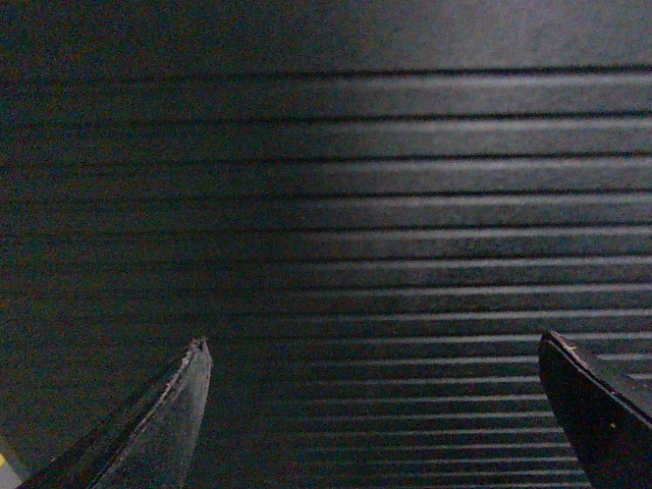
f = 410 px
Prompt: how far away is the surface at (161, 334) from the camera in this shot
I need it in inches. Leave out the unit.
Response: 11.9

Prompt: Give me the depth of the surface at (408, 284). I need it in inches. Leave out the unit.
Response: 11.3

Prompt: Please compute the straight-line distance between the surface at (161, 334) and the surface at (408, 284). I need it in inches. Leave out the unit.
Response: 7.2

